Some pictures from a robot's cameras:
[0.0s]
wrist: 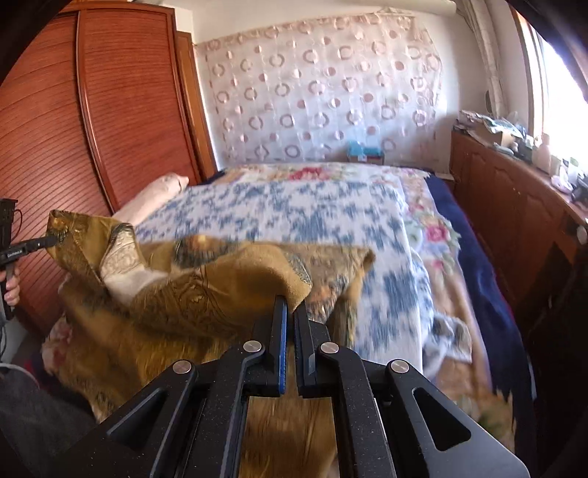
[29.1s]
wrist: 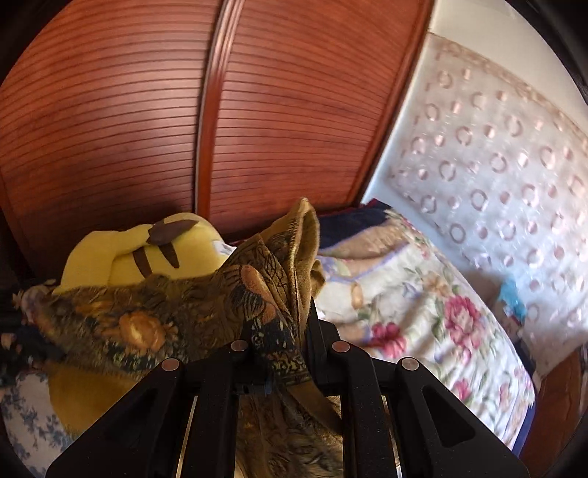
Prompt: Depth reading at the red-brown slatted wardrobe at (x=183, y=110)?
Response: roughly 0.43 m

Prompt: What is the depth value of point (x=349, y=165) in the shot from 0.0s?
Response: roughly 1.38 m

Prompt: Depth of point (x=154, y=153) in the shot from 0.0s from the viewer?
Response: roughly 1.04 m

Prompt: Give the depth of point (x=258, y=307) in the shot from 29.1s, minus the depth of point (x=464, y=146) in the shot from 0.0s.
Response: -1.22 m

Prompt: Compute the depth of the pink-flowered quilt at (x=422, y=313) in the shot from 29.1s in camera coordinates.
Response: roughly 0.66 m

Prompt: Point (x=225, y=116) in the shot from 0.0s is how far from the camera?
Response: roughly 2.05 m

